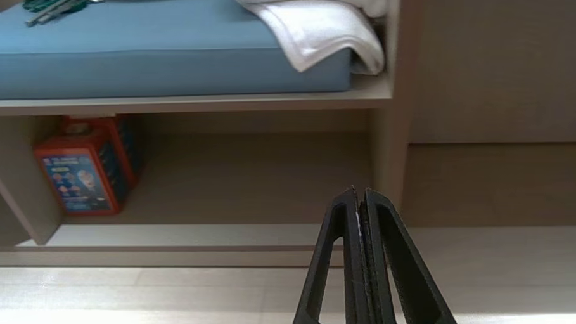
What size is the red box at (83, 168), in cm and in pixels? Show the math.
Real size ≈ 20.2 cm
Edges: (66, 135), (107, 214)
Apparent size = sqrt((107 - 66)^2 + (214 - 135)^2) = 89 px
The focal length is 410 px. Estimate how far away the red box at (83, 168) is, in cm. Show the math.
Distance = focal length * real size / apparent size = 410 * 20.2 / 89 = 93.1 cm
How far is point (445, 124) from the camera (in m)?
1.295
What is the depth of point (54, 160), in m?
0.916
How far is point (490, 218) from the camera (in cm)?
108.3
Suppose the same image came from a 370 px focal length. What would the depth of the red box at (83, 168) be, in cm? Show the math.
Distance = focal length * real size / apparent size = 370 * 20.2 / 89 = 84.0 cm
